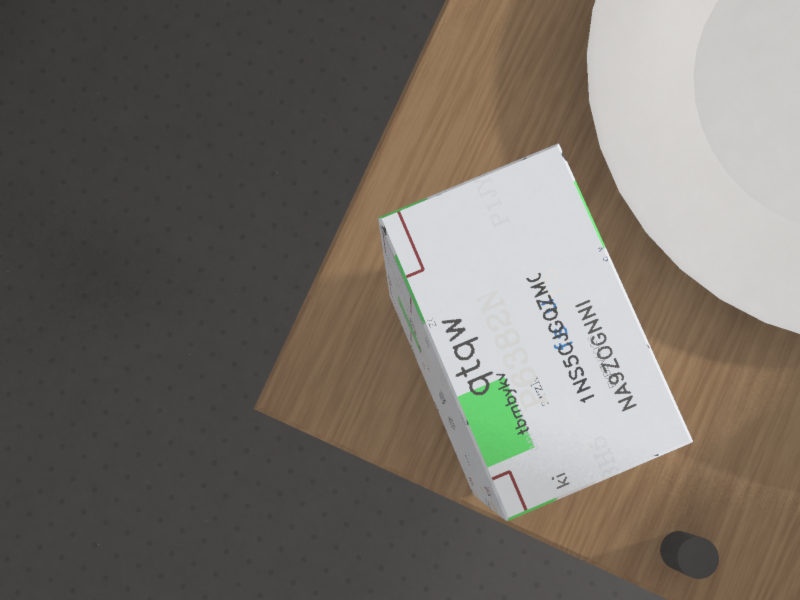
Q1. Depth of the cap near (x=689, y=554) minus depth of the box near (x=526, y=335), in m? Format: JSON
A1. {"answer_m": 0.125}

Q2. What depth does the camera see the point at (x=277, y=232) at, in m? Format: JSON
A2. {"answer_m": 1.275}

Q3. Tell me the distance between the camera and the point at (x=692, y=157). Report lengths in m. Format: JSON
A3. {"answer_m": 0.477}

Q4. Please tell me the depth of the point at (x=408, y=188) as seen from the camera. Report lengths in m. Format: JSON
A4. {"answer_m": 0.484}

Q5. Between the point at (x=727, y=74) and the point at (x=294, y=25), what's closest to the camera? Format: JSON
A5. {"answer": "point at (x=727, y=74)"}

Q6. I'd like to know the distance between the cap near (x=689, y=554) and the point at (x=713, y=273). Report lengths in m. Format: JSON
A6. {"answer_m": 0.114}

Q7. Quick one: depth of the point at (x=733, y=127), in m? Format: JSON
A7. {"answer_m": 0.482}

